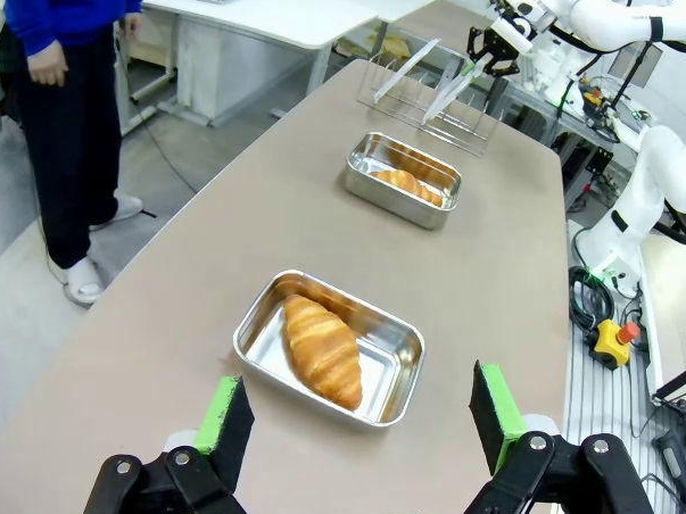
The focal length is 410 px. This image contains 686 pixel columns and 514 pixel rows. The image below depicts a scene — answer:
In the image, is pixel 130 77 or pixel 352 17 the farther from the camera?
pixel 130 77

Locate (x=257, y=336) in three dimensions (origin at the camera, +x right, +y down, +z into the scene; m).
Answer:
(-0.096, 0.089, 0.453)

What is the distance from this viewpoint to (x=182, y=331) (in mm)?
438

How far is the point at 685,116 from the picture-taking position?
7.633 ft

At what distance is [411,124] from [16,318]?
1496 millimetres

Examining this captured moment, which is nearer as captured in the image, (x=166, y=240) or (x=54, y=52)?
(x=166, y=240)

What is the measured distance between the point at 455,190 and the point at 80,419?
626 mm

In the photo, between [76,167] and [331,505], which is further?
[76,167]

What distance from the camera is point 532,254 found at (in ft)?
2.237

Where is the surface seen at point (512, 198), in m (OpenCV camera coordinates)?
(0.337, -0.117, 0.771)

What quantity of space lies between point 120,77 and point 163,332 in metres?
1.808

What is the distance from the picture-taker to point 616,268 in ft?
2.856

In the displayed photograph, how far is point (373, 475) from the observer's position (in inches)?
15.22

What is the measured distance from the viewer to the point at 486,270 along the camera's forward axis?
622mm

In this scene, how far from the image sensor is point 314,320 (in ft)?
1.448

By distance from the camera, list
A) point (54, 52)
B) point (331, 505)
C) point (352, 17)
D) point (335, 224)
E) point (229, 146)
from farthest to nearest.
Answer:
point (229, 146) → point (352, 17) → point (54, 52) → point (335, 224) → point (331, 505)

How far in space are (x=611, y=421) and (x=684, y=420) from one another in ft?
0.740

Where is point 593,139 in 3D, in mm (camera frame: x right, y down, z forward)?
(1140, -541, 1596)

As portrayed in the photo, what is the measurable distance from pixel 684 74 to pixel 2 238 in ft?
14.255

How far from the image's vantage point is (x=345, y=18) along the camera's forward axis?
1.240m

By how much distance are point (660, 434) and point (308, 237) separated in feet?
2.815

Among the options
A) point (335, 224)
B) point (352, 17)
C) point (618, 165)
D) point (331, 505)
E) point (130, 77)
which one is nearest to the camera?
point (331, 505)

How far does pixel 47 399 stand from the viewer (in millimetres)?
338
